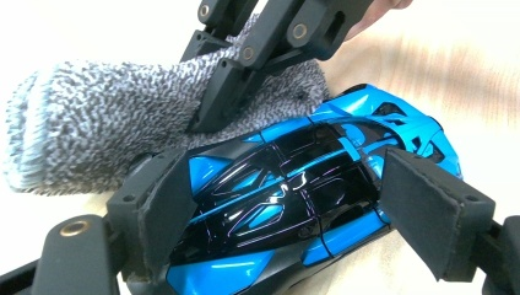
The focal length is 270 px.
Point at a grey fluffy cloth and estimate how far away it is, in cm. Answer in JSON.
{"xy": [96, 113], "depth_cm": 8.9}
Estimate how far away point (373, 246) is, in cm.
12.0
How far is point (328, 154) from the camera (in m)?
0.11
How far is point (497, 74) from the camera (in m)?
0.18
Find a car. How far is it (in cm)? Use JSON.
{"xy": [286, 181], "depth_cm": 10.3}
